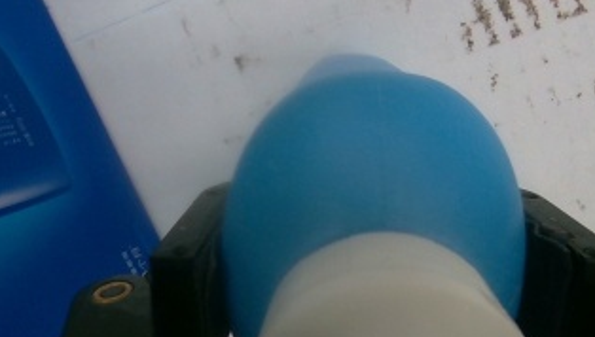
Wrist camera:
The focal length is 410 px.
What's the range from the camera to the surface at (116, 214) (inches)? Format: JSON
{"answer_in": 8.5}

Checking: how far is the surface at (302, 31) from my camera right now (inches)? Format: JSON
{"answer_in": 8.3}

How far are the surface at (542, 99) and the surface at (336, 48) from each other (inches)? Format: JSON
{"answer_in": 4.4}

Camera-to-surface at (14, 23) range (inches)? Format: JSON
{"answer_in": 7.6}

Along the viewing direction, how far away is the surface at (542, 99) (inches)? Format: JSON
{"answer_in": 8.2}

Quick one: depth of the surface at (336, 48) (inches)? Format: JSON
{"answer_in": 8.3}

